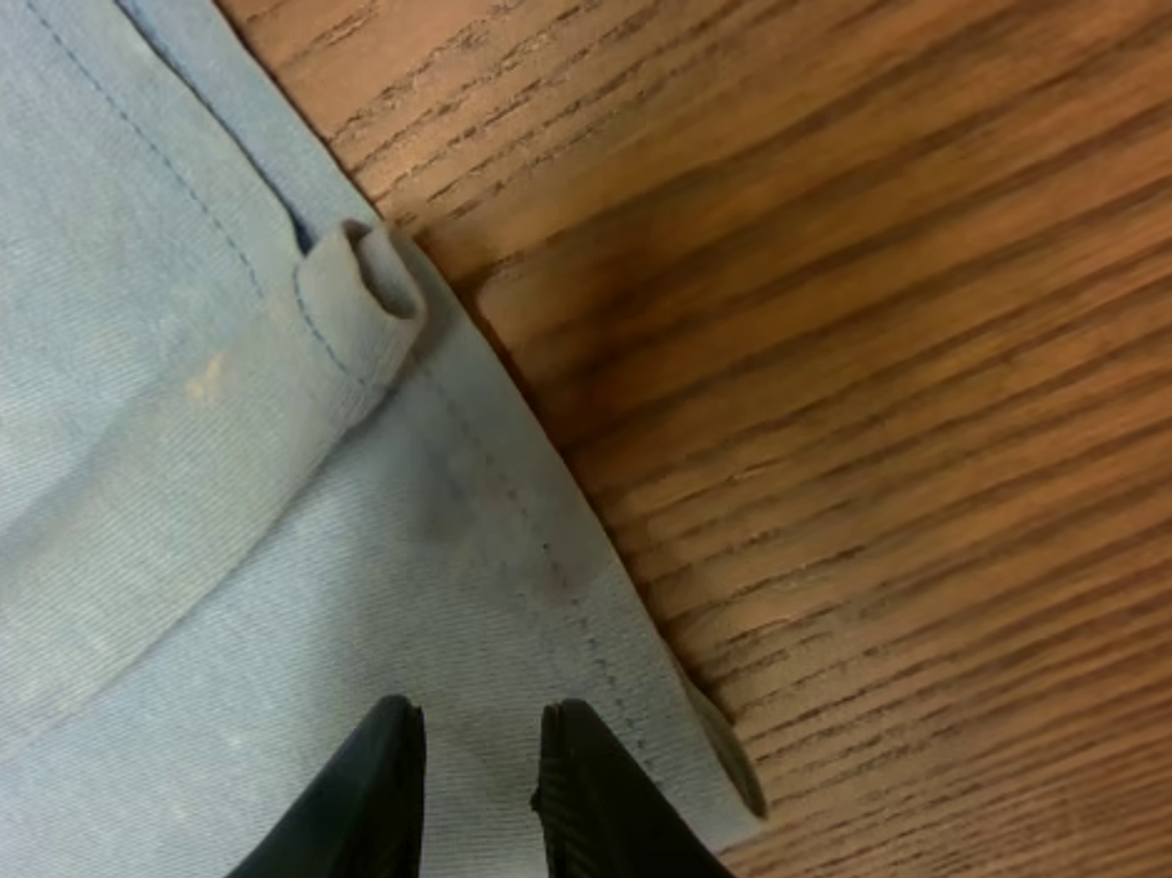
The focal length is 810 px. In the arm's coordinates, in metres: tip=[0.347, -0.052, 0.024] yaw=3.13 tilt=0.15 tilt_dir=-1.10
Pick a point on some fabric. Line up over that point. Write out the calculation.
Fabric: at (133, 500)
Going straight down, the gripper lands at: (493, 612)
Gap right in the image ≈ -0.056 m
Gap up in the image ≈ 0.016 m
Image right, in the arm's axes = (cos(yaw), sin(yaw)) = (cos(3.13), sin(3.13)) = (-1.000, 0.012)
Image up, in the arm's axes = (-sin(yaw), cos(yaw)) = (-0.012, -1.000)
Move = gap right · image right + gap up · image up = -0.056 · (-1.000, 0.012) + 0.016 · (-0.012, -1.000) = (0.056, -0.017) m
New position = tip + move = (0.347, -0.052) + (0.056, -0.017) = (0.403, -0.069) m
Length of the move = √(0.056² + (-0.017)²) = 0.059 m
Lined up to begin with (within 0.02 m)? 0.059 ≥ 0.02, so no
